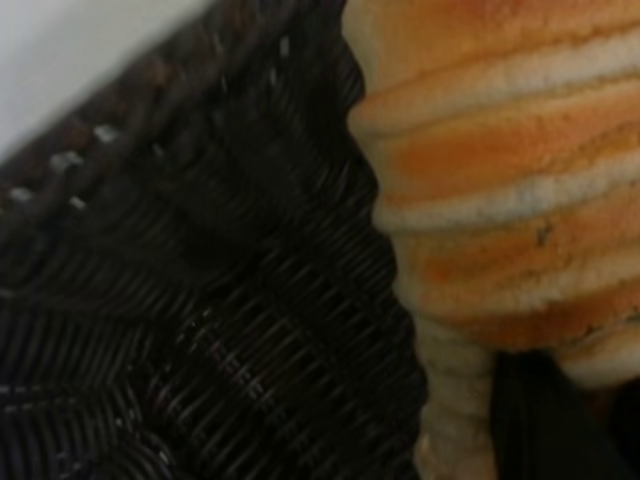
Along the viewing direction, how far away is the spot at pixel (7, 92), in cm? around 24.4 centimetres
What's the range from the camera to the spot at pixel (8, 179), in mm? around 223 millimetres
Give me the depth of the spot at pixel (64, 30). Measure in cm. around 25.0 centimetres
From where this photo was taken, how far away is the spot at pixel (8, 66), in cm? around 24.5 centimetres
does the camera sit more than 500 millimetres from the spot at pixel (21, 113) no
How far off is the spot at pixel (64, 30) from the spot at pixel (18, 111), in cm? around 3.8 centimetres
